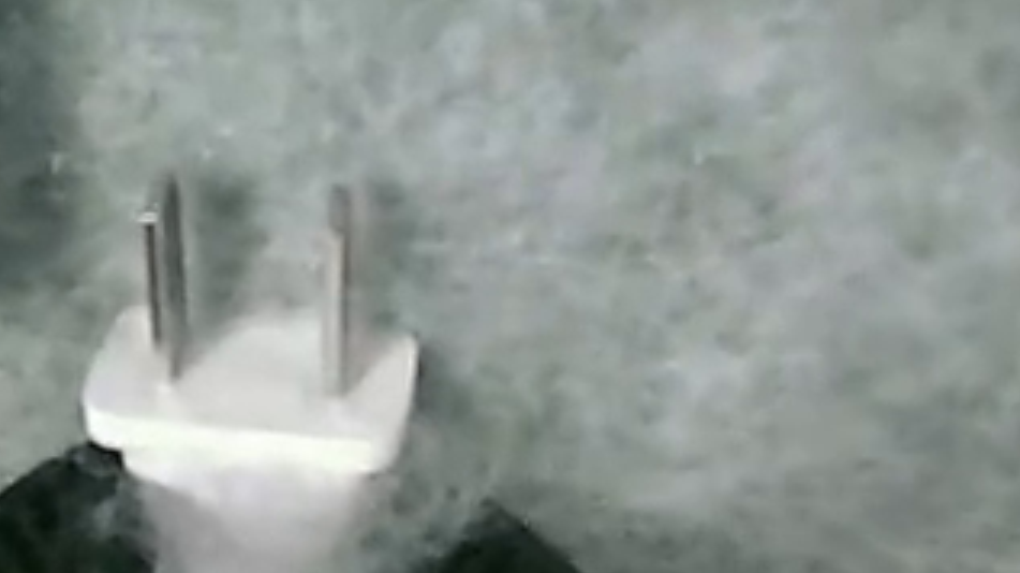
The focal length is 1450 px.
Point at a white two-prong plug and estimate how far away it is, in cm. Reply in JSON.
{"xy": [259, 429], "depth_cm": 10.4}
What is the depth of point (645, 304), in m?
0.11
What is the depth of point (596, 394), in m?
0.11
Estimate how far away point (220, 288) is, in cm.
11.1
